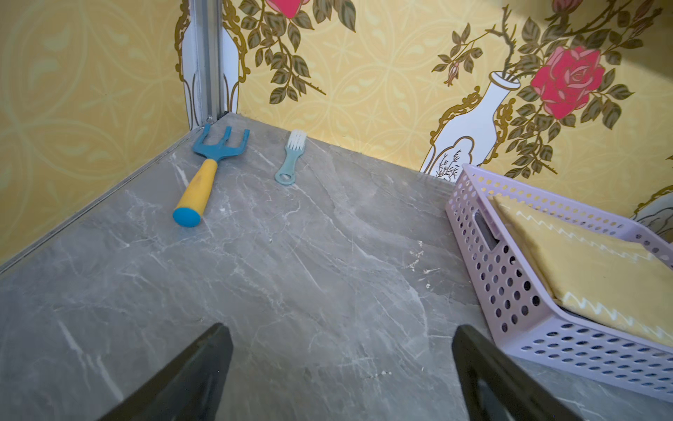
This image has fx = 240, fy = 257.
Query: Quick sanity check: is the basket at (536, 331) closer than 10 centimeters to the end effector tips? (Y/N)
Result: N
